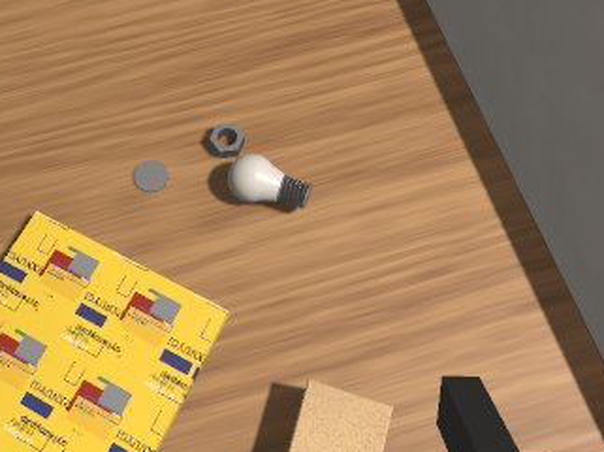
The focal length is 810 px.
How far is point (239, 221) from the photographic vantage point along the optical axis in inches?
19.51

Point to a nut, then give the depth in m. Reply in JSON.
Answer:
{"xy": [222, 132], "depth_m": 0.511}

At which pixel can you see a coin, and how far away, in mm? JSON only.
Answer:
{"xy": [151, 176], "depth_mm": 501}

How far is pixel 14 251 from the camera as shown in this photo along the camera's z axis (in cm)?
47.0

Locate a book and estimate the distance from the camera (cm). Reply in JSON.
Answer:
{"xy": [59, 407], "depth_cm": 44.1}

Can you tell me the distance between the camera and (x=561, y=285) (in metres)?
0.494

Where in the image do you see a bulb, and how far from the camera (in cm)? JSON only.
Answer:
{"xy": [266, 181], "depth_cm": 47.9}

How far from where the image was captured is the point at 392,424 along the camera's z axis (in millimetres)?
460

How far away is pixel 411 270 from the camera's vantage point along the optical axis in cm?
49.1

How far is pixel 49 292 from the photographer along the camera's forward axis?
0.463m
